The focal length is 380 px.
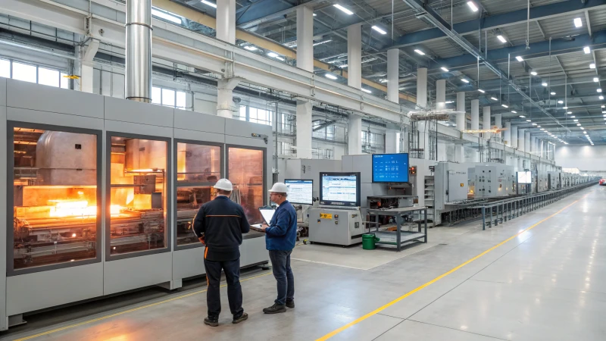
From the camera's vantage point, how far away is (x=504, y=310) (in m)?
4.90

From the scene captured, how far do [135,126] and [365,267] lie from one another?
4763 mm

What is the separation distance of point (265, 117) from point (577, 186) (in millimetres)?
37587

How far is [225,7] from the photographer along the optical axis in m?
10.2

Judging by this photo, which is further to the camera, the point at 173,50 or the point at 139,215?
the point at 173,50

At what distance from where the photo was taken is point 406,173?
33.7ft

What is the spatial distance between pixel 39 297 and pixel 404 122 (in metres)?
16.2

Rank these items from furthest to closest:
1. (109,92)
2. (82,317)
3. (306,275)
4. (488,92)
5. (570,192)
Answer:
(570,192) → (488,92) → (109,92) → (306,275) → (82,317)

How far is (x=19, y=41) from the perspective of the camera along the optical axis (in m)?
9.88

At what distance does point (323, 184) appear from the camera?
9.95 m

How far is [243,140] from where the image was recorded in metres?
6.64

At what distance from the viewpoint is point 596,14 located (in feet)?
46.9

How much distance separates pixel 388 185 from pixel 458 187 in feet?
13.6

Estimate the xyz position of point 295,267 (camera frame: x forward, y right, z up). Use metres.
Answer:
(7.30, -0.15, -1.85)

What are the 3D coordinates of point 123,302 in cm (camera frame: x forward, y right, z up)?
(517, -242, -178)

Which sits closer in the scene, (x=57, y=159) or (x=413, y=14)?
(x=57, y=159)

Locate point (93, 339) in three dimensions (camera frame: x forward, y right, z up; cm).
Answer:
(399, -218, -175)

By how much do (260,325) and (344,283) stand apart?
7.14 feet

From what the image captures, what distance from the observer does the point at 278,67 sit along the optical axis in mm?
11305

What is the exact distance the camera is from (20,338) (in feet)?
13.1

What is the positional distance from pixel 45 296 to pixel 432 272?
5.87m

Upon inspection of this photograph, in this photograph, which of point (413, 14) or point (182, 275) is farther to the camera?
point (413, 14)

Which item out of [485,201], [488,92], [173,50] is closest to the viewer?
[173,50]
